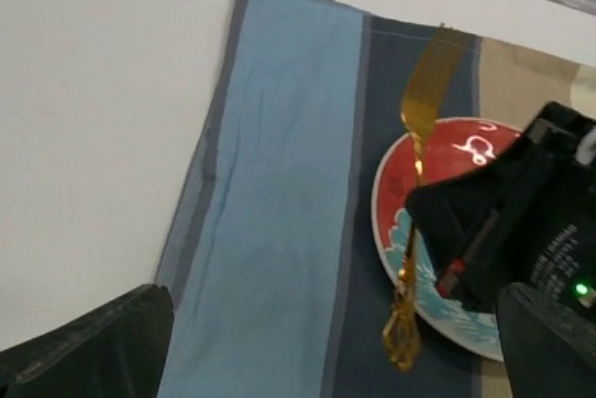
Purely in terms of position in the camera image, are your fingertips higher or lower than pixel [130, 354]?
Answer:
Higher
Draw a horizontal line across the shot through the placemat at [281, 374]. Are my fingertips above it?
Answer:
Yes
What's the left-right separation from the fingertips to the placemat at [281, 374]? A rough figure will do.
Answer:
Left by 4 cm
